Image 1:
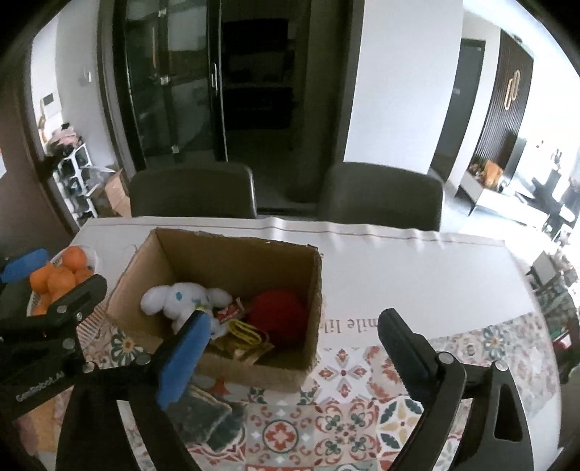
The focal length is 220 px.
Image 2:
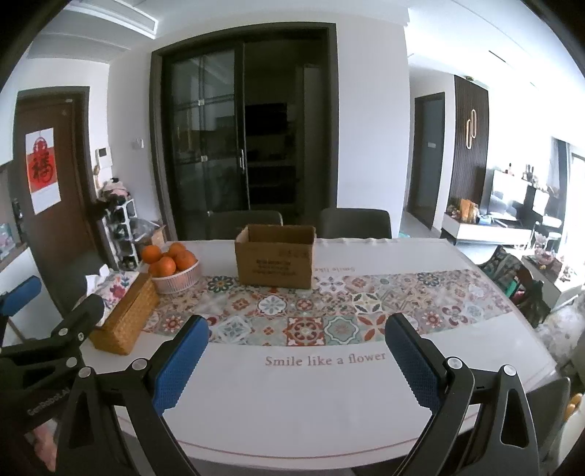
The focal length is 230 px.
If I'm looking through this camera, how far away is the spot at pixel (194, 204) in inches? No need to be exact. 75
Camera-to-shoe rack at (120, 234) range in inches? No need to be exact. 66
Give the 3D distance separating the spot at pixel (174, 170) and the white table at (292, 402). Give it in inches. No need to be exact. 81
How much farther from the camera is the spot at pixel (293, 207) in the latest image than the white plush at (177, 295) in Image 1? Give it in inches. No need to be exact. 70
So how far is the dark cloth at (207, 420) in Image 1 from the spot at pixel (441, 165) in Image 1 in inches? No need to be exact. 136
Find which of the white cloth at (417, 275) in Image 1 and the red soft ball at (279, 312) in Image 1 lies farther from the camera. white cloth
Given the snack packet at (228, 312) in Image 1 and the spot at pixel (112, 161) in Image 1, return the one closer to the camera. snack packet at (228, 312) in Image 1
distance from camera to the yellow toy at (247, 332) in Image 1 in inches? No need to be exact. 11
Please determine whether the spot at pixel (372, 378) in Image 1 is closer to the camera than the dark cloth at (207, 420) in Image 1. No.
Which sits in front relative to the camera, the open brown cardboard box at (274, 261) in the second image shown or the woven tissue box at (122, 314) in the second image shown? woven tissue box
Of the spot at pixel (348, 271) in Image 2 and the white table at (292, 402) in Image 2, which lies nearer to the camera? white table at (292, 402) in Image 2
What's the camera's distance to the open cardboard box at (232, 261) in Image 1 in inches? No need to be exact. 12
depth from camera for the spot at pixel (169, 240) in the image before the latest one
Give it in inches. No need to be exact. 11
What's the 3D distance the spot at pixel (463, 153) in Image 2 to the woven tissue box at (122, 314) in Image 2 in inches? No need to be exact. 138
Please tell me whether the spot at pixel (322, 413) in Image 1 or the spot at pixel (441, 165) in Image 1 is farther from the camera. spot at pixel (441, 165) in Image 1
